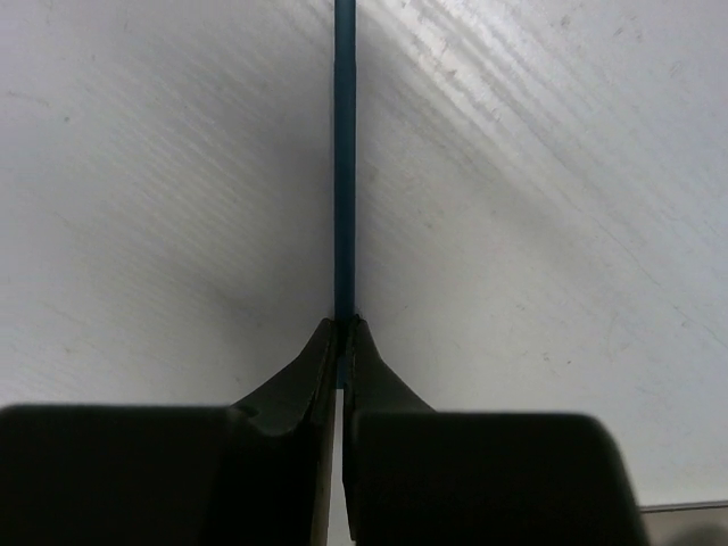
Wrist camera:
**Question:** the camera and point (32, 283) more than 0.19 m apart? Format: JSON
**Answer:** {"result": false}

